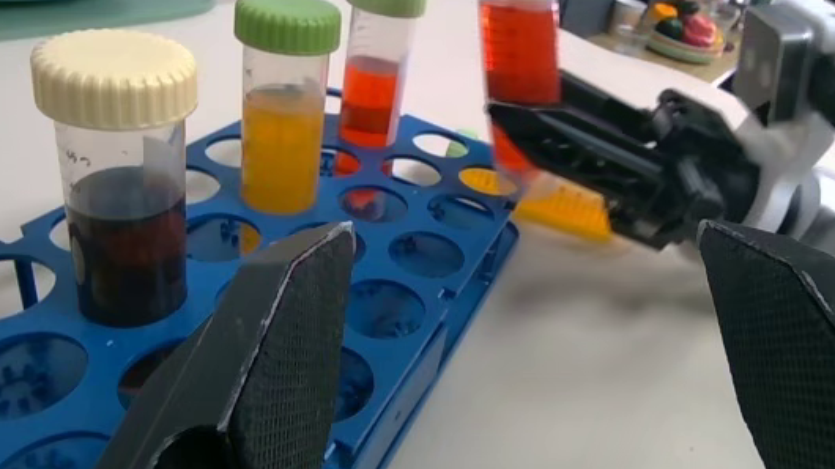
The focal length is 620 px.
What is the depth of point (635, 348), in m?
0.270
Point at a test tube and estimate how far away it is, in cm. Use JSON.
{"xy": [115, 90], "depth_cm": 13.2}
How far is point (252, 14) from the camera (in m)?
0.190
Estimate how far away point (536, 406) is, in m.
0.233
